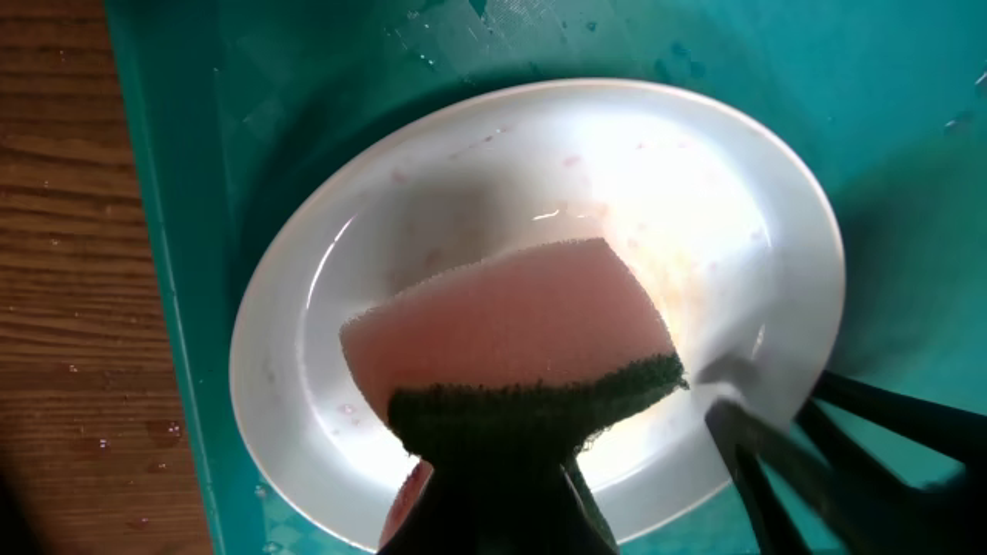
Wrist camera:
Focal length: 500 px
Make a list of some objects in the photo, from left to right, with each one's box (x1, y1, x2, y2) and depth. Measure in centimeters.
- green plastic tray: [106, 0, 987, 555], 12.1 cm
- white oval bowl: [230, 79, 844, 549], 15.9 cm

